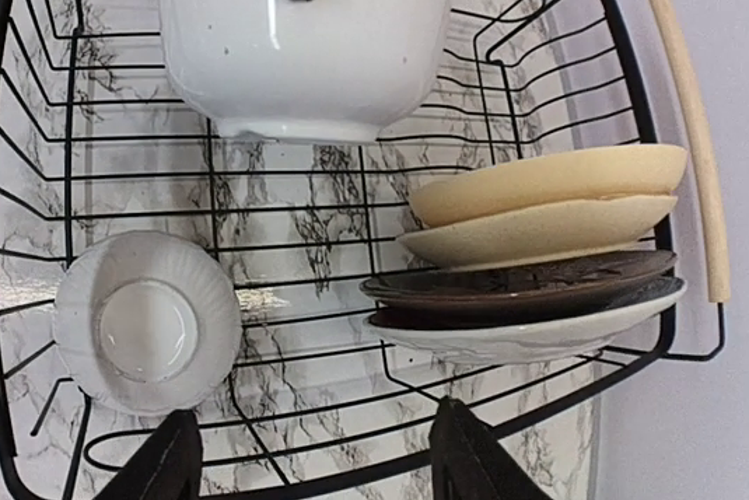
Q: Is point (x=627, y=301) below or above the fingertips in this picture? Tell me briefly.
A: In the picture, point (x=627, y=301) is above the fingertips.
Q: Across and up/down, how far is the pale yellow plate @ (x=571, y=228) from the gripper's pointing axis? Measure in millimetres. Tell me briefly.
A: Go 132mm right and 29mm down.
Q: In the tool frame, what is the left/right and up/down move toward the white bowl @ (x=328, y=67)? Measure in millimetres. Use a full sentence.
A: The alignment correction needed for the white bowl @ (x=328, y=67) in the end effector's frame is 4mm right and 58mm up.
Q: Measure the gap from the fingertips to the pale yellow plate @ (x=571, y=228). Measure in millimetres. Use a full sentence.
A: The gap between the jaw tips and the pale yellow plate @ (x=571, y=228) is about 184mm.
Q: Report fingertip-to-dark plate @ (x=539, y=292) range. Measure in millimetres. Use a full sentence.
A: The separation between the fingertips and the dark plate @ (x=539, y=292) measures 145mm.
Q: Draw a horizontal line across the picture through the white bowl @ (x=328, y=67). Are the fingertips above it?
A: No.
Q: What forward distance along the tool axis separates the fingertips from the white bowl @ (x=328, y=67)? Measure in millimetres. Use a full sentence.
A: The approach-axis offset between the TCP and the white bowl @ (x=328, y=67) is 72mm.
